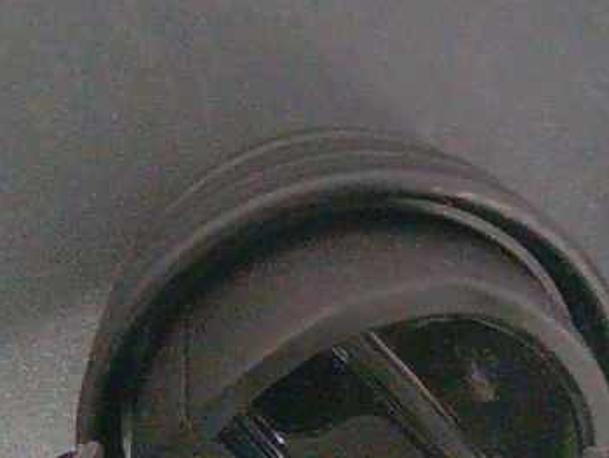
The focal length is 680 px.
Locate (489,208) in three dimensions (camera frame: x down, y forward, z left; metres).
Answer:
(-0.003, 0.103, -0.028)

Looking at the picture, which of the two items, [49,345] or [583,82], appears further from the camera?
[583,82]

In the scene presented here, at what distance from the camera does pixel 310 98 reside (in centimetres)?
15.2

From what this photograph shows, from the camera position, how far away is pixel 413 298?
0.08m

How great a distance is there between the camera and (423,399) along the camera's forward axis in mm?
94

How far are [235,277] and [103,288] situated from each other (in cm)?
5.9

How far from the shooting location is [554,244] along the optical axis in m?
0.11

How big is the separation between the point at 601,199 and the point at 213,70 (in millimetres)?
100

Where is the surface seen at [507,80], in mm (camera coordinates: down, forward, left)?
(-36, 164, -49)

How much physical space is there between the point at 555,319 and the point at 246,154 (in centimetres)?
7.7

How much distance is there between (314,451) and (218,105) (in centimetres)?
8.0

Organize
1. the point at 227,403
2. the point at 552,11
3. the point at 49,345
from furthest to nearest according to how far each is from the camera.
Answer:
the point at 552,11
the point at 49,345
the point at 227,403

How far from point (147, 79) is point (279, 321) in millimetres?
81

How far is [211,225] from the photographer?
0.313ft

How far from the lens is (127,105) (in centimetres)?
14.3

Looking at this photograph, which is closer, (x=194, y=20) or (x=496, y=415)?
(x=496, y=415)

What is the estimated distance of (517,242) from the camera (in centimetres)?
10.6

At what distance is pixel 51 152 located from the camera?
0.14 metres

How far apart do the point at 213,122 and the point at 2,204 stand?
0.148 ft

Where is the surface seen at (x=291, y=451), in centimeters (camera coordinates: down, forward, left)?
(3.1, 9.4, 0.2)

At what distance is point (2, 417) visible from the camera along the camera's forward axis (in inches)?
5.32

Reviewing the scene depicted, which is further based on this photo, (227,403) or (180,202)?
(180,202)

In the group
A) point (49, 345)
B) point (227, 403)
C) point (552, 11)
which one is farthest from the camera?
point (552, 11)
